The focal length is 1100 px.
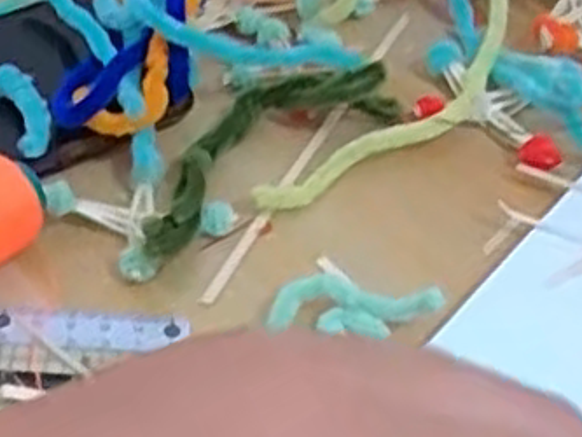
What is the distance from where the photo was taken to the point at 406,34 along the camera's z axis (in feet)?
1.455

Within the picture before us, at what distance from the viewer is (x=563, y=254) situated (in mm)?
356

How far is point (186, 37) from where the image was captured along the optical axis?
37.9 cm

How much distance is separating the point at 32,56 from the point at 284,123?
10.8 centimetres

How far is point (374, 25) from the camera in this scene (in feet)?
1.448

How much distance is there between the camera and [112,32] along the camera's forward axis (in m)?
0.389

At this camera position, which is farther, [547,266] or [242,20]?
[242,20]

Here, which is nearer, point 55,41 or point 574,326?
point 574,326

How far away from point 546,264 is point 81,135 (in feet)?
0.514

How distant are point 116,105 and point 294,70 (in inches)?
2.84

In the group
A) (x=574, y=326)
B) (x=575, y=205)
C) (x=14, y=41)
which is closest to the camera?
(x=574, y=326)

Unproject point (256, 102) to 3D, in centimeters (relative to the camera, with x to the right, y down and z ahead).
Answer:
(-1.2, -4.1, 39.0)

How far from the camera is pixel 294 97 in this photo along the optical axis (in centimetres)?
38.6

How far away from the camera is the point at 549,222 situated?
365 mm

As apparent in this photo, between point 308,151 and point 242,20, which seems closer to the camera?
point 308,151

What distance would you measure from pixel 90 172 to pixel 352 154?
9.0cm

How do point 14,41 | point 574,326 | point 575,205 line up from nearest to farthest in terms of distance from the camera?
point 574,326
point 575,205
point 14,41

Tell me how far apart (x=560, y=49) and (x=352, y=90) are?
92 mm

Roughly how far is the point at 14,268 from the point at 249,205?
0.259 feet

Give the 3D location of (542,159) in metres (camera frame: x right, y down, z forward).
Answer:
(0.088, -0.020, 0.388)

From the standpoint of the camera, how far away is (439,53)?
42.1 centimetres

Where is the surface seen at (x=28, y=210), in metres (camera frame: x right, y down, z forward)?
(-0.078, -0.002, 0.326)

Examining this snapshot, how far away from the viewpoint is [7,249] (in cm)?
32.9
